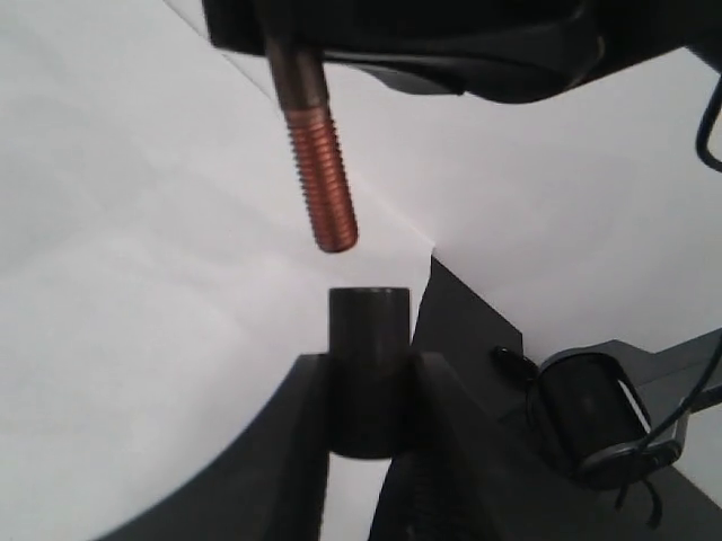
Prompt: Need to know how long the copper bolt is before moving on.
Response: That's around 4.4 centimeters.

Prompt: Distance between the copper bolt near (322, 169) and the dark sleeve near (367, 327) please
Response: It comes to 3.4 centimeters.

